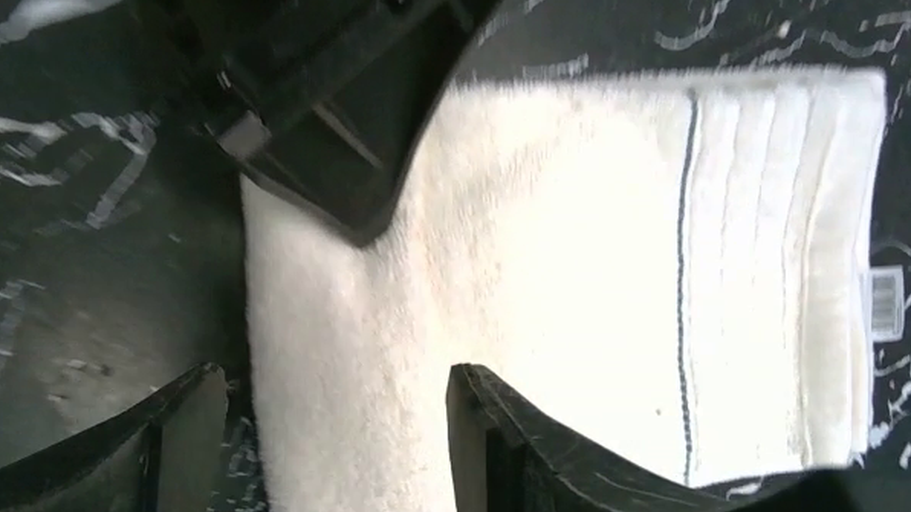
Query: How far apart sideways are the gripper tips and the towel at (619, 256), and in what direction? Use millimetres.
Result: right 99 millimeters
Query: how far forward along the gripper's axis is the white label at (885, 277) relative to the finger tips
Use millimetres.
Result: 97 millimeters
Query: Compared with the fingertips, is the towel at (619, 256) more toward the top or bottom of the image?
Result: top
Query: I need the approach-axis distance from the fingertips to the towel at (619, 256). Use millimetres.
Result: 80 millimeters
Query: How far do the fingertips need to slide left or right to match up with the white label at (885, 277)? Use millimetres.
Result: right 226 millimeters
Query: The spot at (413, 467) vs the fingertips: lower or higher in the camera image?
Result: lower
